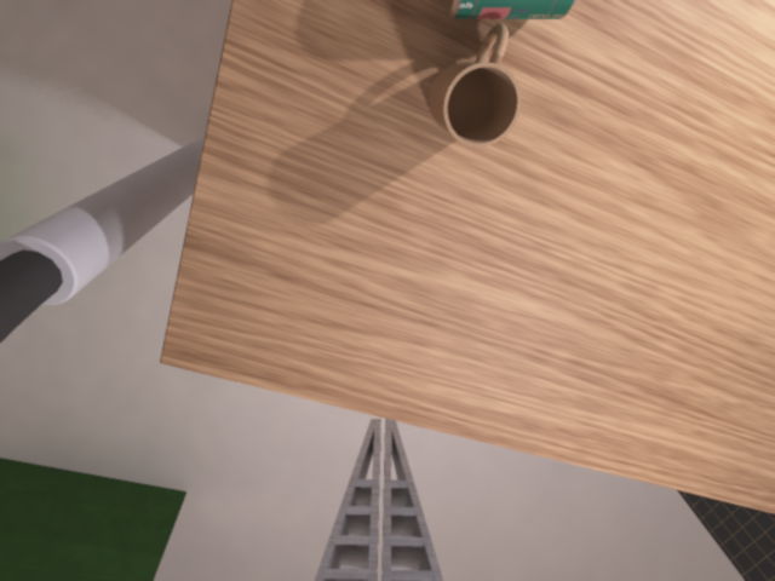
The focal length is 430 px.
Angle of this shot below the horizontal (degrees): 62
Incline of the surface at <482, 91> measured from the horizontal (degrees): 0
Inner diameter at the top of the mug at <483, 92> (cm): 6
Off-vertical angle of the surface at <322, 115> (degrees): 90
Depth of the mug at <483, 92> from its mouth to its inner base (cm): 8
